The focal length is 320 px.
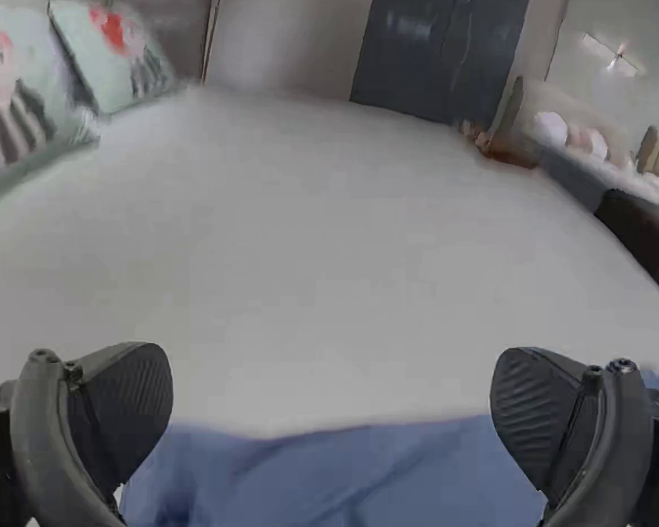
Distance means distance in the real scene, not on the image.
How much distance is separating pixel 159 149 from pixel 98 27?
48.9 cm

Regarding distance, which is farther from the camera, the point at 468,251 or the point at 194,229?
the point at 468,251

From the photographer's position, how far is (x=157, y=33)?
145.1 centimetres

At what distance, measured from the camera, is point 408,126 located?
3.729 feet

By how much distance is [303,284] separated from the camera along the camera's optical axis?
397 millimetres

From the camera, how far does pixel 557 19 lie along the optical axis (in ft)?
6.318

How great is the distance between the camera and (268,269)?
0.403m

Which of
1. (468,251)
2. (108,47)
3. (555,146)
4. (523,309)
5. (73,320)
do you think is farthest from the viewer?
(555,146)

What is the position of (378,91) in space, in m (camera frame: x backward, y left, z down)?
(-2.556, -0.447, -1.530)

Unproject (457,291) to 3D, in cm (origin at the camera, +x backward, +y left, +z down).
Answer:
(-43.9, -18.2, 4.5)

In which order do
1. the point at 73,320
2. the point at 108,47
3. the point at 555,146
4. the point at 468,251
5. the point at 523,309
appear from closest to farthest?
the point at 73,320 < the point at 523,309 < the point at 468,251 < the point at 108,47 < the point at 555,146

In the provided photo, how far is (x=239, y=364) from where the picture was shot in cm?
29.6

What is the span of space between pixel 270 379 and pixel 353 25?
2807 millimetres

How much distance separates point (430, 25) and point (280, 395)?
9.805ft

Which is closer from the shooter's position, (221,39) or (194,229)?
(194,229)

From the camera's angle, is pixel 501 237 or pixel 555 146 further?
pixel 555 146

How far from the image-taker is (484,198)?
0.723 m

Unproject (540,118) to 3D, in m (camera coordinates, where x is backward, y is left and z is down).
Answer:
(-2.333, -1.980, -1.250)

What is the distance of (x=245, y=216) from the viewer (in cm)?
47.7

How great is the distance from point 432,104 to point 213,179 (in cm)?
273.5

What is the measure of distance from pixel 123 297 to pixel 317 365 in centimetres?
22.2

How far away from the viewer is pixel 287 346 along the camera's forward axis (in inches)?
12.77

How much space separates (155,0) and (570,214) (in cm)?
233.5
